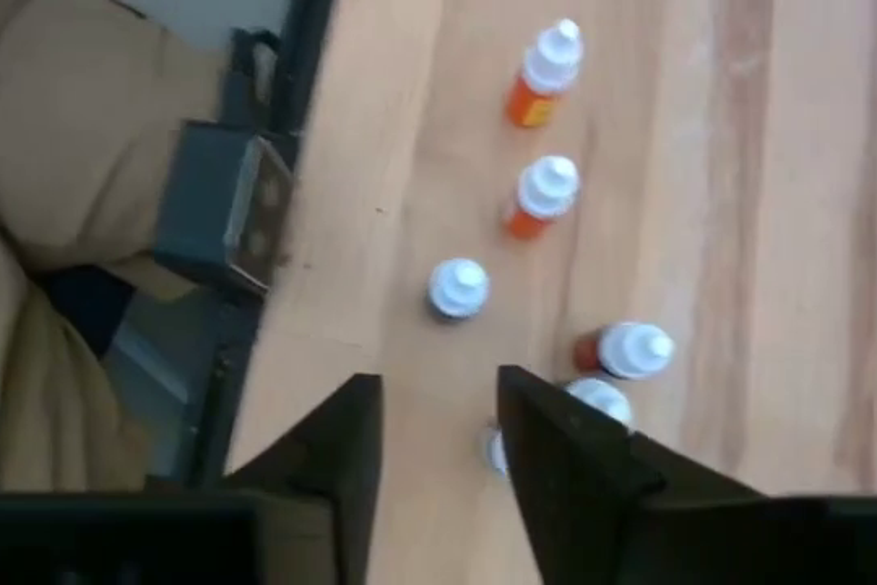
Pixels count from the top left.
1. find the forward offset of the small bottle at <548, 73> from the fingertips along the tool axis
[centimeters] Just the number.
10.0
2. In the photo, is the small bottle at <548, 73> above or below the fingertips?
above
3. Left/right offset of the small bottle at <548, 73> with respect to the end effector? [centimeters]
right by 4.3
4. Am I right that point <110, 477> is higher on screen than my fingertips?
no
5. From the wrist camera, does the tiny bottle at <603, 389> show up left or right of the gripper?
right
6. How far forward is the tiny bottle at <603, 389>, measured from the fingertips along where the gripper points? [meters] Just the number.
0.044
